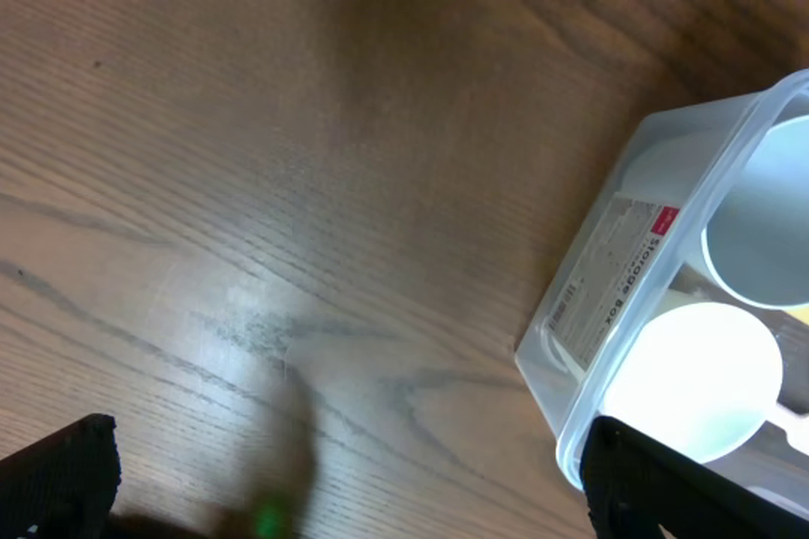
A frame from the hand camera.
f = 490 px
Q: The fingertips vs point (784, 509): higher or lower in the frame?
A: higher
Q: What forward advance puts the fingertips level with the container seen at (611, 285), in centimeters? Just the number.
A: 11.9
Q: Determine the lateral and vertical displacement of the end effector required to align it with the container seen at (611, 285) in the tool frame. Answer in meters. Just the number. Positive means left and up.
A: [-0.119, -0.028]
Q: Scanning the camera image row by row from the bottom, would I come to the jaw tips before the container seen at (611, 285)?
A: yes
